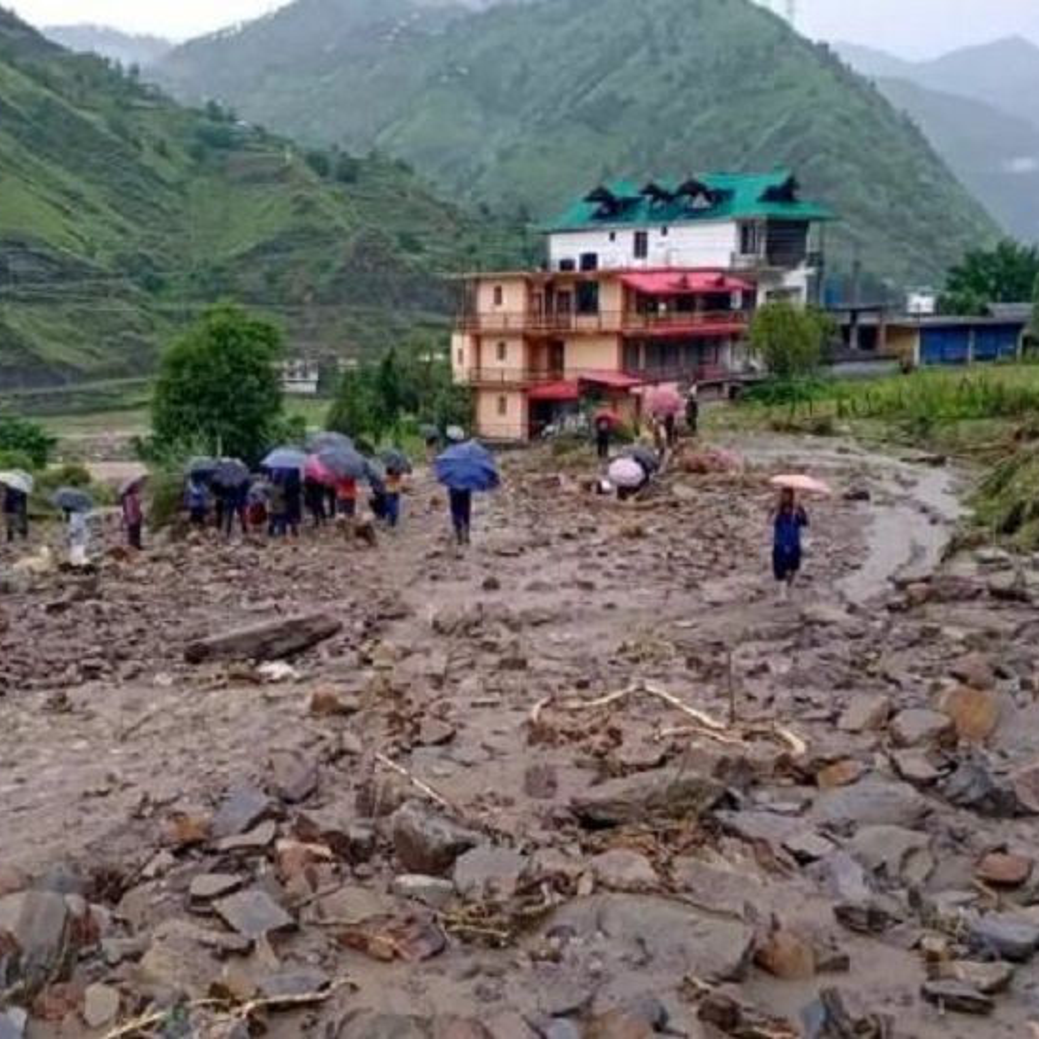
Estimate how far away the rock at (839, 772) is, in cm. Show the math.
Edges: (815, 778), (863, 768)
Physical span ~ 32.1 cm
Apparent span = sqrt((863 - 815)**2 + (778 - 768)**2) = 49 px
Focal length ~ 1360 px
Depth = focal length * physical span / apparent span = 1360 * 32.1 / 49 = 890.9 cm
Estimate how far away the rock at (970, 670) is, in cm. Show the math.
Edges: (950, 671), (995, 671)
Physical span ~ 36.1 cm
Apparent span = 995 - 950 = 45 px
Depth = focal length * physical span / apparent span = 1360 * 36.1 / 45 = 1091.0 cm
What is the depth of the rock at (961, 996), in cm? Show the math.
Edges: (921, 988), (993, 1003)
Physical span ~ 34.5 cm
Apparent span = sqrt((993 - 921)**2 + (1003 - 988)**2) = 74 px
Depth = focal length * physical span / apparent span = 1360 * 34.5 / 74 = 634.1 cm
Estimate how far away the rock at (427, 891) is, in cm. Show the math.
Edges: (392, 883), (455, 895)
Physical span ~ 35.4 cm
Apparent span = sqrt((455 - 392)**2 + (895 - 883)**2) = 64 px
Depth = focal length * physical span / apparent span = 1360 * 35.4 / 64 = 752.2 cm
